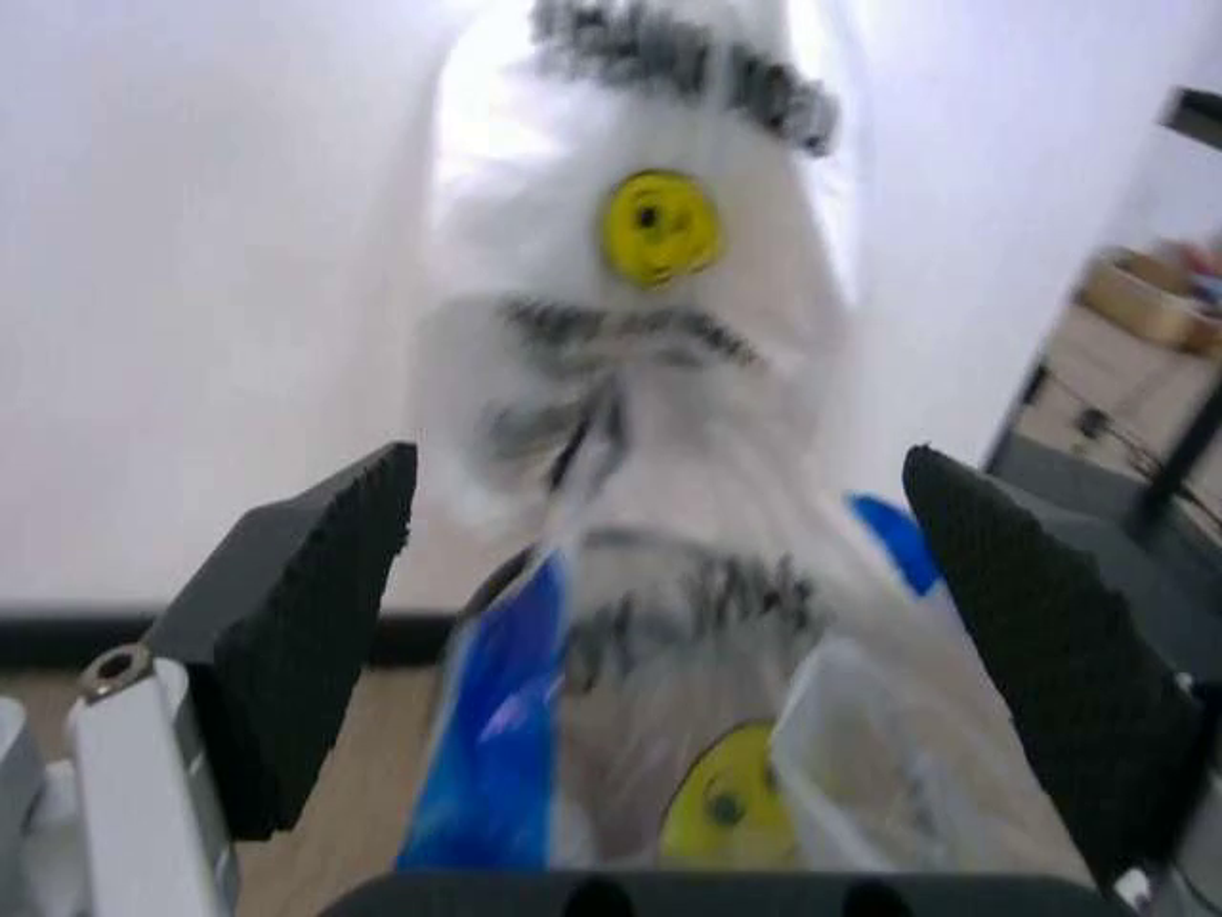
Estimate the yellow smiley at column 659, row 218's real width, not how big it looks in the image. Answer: ~8.0 cm.
